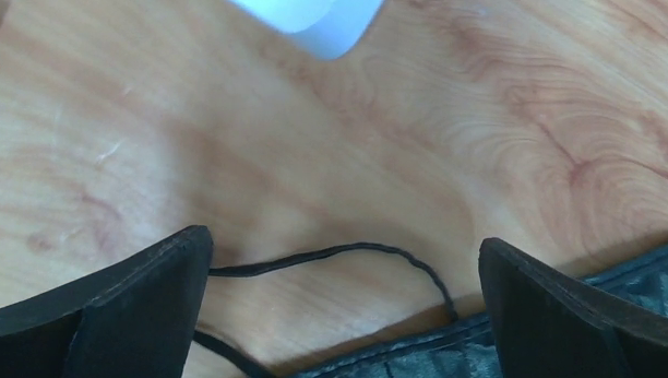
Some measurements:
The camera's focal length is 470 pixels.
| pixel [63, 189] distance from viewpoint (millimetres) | 146 |
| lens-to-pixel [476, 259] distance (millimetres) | 160 |
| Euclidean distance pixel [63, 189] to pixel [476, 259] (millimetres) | 135 |
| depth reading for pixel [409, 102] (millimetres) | 149 |
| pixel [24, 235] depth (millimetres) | 148 |
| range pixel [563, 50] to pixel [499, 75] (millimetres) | 23 |
